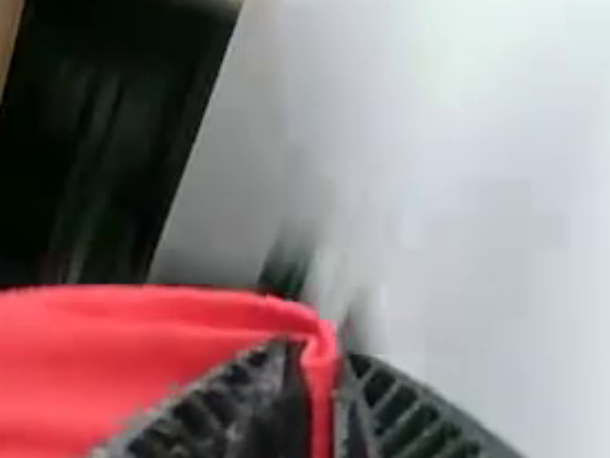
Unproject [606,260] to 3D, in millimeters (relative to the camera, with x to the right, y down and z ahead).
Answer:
(253, 27, 824)

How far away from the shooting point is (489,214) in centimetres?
99.5

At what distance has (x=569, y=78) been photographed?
895mm

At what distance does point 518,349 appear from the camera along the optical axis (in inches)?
36.35

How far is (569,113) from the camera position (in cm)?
89.0

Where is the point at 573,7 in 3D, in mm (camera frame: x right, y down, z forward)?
(247, -204, 900)

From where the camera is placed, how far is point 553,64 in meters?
0.918

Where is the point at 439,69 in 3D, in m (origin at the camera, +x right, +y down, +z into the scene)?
(0.151, -0.180, 1.114)

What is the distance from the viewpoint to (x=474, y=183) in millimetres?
1027

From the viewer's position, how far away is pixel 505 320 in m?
0.949

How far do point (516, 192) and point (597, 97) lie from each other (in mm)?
139

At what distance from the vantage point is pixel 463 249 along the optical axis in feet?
3.408

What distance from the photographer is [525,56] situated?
96.5 cm
